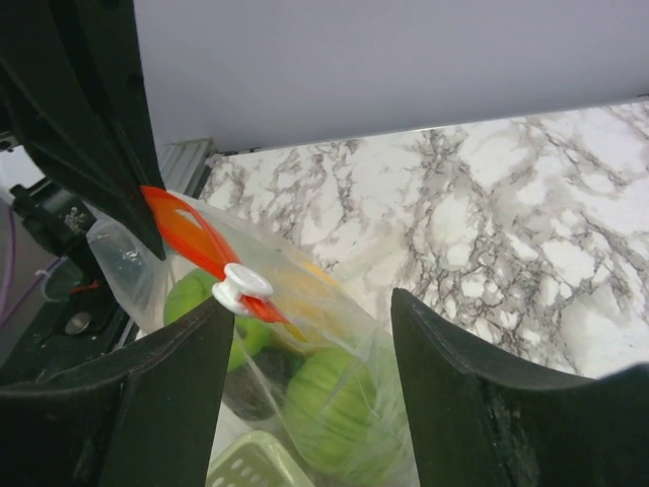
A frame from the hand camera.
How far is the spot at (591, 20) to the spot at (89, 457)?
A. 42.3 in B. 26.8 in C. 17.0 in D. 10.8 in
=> B. 26.8 in
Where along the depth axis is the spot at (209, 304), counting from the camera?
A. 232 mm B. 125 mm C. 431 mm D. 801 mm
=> B. 125 mm
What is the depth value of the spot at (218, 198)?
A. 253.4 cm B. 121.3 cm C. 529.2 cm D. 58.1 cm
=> D. 58.1 cm
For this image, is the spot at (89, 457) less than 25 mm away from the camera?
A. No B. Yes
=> A. No
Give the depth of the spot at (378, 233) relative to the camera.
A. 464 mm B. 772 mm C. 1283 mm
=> A. 464 mm
